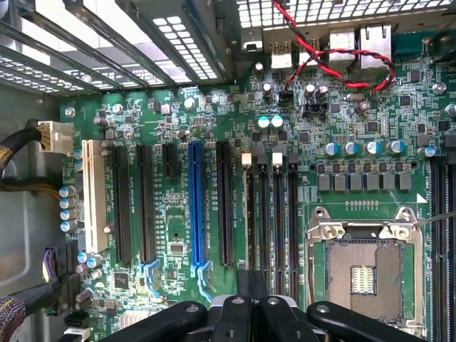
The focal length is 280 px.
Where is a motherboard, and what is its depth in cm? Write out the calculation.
Location: (195, 185)
Endpoints: (63, 199), (439, 199)
Apparent size = 439 − 63 = 376 px
True size ≈ 27.5 cm
Depth = focal length × true size / apparent size = 280 × 27.5 / 376 = 20.5 cm
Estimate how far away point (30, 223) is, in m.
0.208
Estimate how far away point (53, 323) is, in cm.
22.8
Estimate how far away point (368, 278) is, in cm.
19.5
